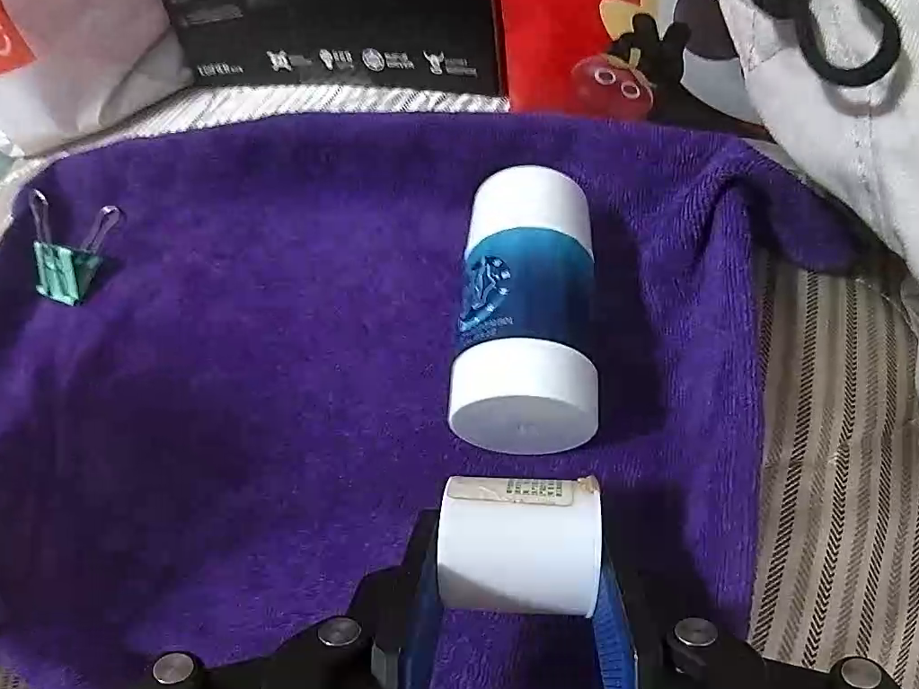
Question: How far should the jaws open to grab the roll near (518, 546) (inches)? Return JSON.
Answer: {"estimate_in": 1.2}

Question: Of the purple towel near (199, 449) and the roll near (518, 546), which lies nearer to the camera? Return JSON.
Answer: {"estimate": "roll"}

